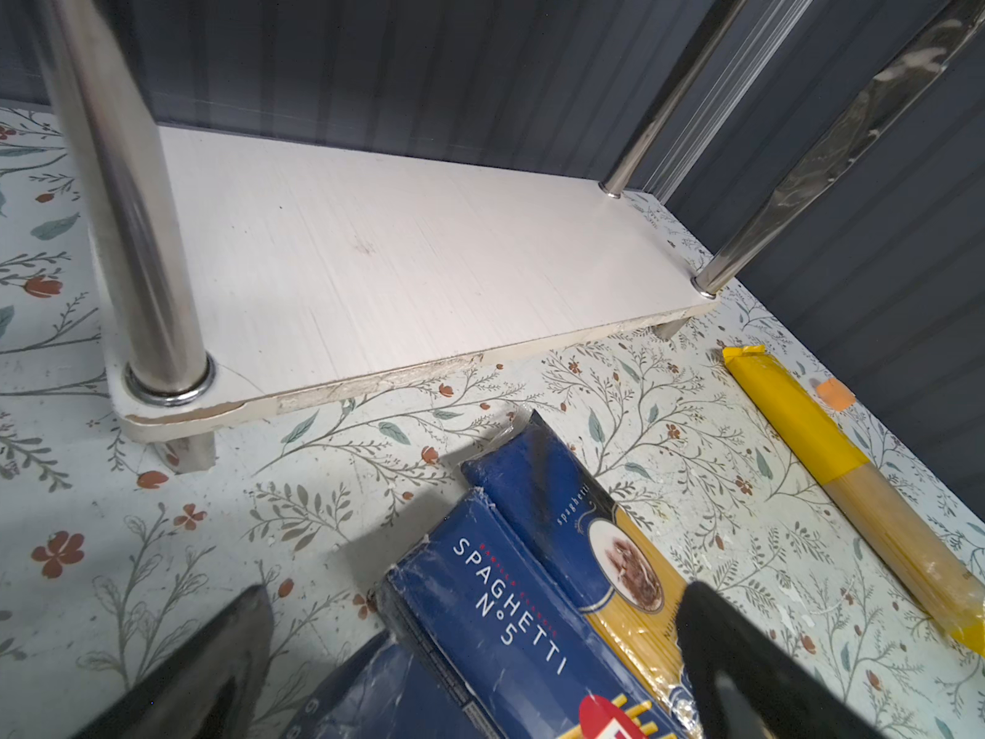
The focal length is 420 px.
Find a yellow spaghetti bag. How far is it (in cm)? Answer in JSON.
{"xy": [948, 591], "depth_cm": 33.8}
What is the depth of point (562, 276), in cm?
33.6
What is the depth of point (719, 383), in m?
0.462
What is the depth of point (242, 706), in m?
0.081
